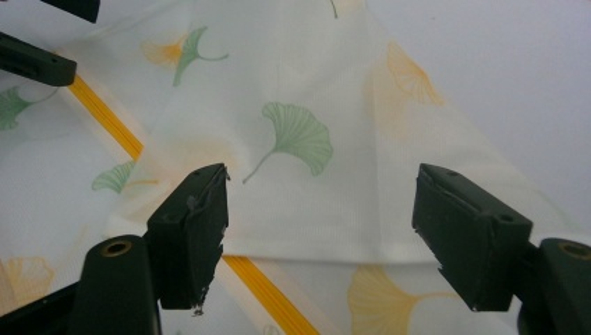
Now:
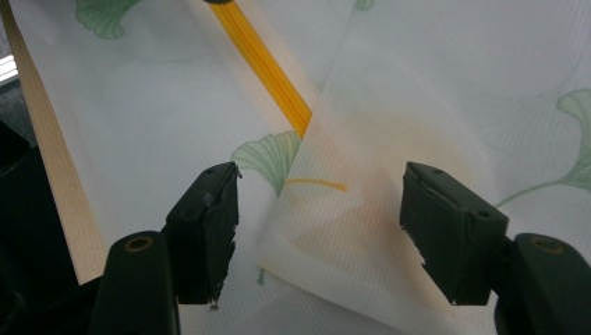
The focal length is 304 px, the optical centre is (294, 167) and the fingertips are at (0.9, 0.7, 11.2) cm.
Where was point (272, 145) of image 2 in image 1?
[119, 170]
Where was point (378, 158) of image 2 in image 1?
[181, 162]
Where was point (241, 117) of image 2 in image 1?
[99, 159]
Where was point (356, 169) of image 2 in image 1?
[166, 171]
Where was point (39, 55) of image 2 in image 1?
out of view
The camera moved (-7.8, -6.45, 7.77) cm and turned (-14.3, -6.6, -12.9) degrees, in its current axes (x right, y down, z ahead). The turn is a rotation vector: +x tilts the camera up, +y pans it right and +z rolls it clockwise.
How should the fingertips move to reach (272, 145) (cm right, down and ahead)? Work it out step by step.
Same point in image 1: (119, 170)
Lens distortion: small
With the camera's turn undone = (119, 170) rotated by (14.3, 6.6, 12.9) degrees = (168, 60)
Shift in x = 168 - 272 = -104 px
Pixels from centre = 168 - 294 = -126 px
Depth = (focal length * move right - pixels from centre * move ahead) / shift = (304 * (-7.8) - (-126) * 7.77) / (-104) = (-2371.2 - (-979.02)) / (-104) = -1392.18 / (-104) = 13.4 cm
Right of the camera = (x - centre x) * depth / focal length = (272 - 294) * 13.4 / 304 = -1.0 cm
Down from the camera = (y - centre y) * depth / focal length = (145 - 167) * 13.4 / 304 = -1.0 cm
From the fingertips = (right, down, depth) - fingertips = (-1.0, -1.0, 13.4) - (0.9, 0.7, 11.2) = (-1.9, -1.7, 2.2) cm
Between the fingers? no
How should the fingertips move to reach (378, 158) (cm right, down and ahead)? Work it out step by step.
Same point in image 1: (181, 162)
Lens distortion: small
With the camera's turn undone = (181, 162) rotated by (14.3, 6.6, 12.9) degrees = (228, 64)
Shift in x = 228 - 378 = -150 px
Pixels from centre = 228 - 294 = -66 px
Depth = (focal length * move right - pixels from centre * move ahead) / shift = (304 * (-7.8) - (-66) * 7.77) / (-150) = (-2371.2 - (-512.82)) / (-150) = -1858.38 / (-150) = 12.4 cm
Right of the camera = (x - centre x) * depth / focal length = (378 - 294) * 12.4 / 304 = 3.4 cm
Down from the camera = (y - centre y) * depth / focal length = (158 - 167) * 12.4 / 304 = -0.4 cm
From the fingertips = (right, down, depth) - fingertips = (3.4, -0.4, 12.4) - (0.9, 0.7, 11.2) = (2.5, -1.1, 1.2) cm
Between the fingers? maybe
